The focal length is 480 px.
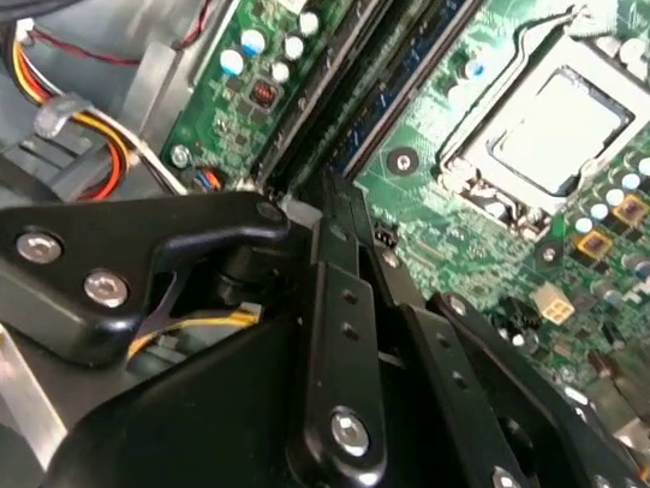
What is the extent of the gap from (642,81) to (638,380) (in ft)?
0.424

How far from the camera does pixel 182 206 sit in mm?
101

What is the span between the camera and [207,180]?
0.178 m

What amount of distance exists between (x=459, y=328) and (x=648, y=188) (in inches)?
4.82

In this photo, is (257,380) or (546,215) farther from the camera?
(546,215)

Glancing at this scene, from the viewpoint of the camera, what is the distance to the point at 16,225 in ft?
0.241

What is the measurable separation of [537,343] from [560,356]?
0.015m

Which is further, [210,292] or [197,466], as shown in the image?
[210,292]

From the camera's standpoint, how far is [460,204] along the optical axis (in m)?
0.192

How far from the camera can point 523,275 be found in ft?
0.686

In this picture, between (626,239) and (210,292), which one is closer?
(210,292)

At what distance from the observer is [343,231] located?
129mm

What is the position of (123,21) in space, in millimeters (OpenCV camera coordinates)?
(-75, -83, 170)

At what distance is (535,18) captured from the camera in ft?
0.512

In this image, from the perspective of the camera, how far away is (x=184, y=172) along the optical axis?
18.3cm

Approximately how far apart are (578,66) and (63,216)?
16.2 cm

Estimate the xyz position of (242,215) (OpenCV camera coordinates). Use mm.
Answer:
(-19, -7, 110)
